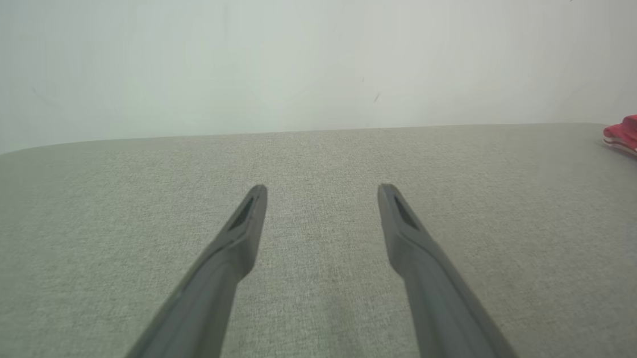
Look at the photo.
i need the depth for the pale wall seen at (319,41)
Give it in cm. (Use "None" if it's out of view.) -> 48.8 centimeters
Depth ordering question: pixel (97,353) in front of pixel (523,118) relative to the camera? Answer yes or no. -> Yes
Pick the farther one: pixel (52,269) or pixel (141,71). -> Pixel (141,71)
